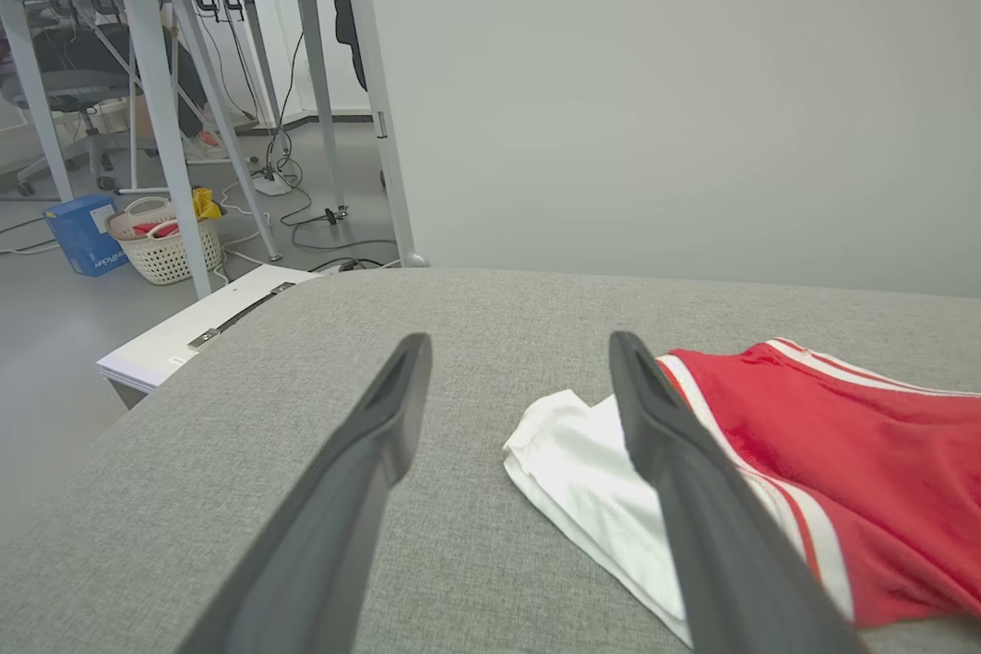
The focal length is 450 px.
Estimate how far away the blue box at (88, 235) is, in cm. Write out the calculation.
Physical span: about 21.0 cm
Endpoints: (75, 198), (102, 273)
Span in the image = sqrt((102 - 75)^2 + (273 - 198)^2) = 80 px
Distance from the camera = focal length * physical span / span in the image = 450 * 21.0 / 80 = 118.1 cm
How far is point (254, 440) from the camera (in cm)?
25.9
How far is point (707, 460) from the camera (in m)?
0.071
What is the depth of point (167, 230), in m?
1.153
